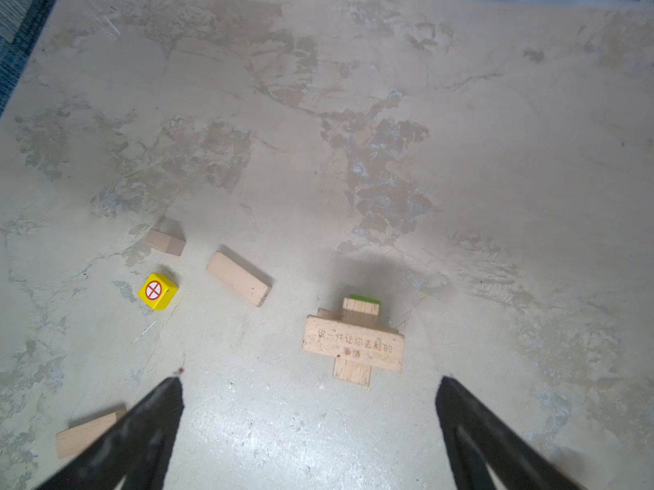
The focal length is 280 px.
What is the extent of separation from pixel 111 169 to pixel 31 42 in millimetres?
375

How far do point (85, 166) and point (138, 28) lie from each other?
22.1cm

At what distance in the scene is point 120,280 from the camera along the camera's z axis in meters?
0.332

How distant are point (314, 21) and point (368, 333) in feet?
1.286

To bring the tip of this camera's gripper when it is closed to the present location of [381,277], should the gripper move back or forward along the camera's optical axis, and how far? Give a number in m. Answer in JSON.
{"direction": "forward", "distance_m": 0.211}

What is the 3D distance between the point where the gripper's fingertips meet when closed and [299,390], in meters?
0.219

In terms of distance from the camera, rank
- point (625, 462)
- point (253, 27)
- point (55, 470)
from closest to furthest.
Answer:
1. point (625, 462)
2. point (55, 470)
3. point (253, 27)

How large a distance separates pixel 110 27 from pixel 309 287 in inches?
19.82

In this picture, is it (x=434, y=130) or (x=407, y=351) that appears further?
(x=434, y=130)

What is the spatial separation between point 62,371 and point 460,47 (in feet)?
2.009

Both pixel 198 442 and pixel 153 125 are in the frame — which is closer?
pixel 198 442

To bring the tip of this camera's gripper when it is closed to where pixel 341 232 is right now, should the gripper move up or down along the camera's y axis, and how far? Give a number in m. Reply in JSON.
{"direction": "up", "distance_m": 0.062}

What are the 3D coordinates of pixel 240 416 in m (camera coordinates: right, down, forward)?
(-0.092, 0.170, 0.291)

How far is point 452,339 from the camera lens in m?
0.288

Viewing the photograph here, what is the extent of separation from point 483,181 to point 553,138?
88 millimetres

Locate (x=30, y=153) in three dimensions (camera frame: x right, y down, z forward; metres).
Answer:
(-0.442, -0.128, 0.384)

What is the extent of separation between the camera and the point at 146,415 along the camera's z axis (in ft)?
0.244

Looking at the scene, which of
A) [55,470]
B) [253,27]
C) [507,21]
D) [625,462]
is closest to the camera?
[625,462]

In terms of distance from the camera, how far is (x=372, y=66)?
0.356m

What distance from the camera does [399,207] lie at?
31.8cm

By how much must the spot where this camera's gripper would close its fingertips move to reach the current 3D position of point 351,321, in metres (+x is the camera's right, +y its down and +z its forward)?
(0.026, 0.009, 0.133)

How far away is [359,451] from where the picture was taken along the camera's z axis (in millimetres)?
276

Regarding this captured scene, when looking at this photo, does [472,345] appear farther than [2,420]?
No

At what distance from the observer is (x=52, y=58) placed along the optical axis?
1.363ft

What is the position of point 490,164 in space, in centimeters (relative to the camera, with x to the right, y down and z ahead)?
(18.0, -8.4, 31.9)

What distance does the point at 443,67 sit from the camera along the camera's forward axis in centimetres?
34.7

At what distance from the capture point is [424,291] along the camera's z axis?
29.9 cm
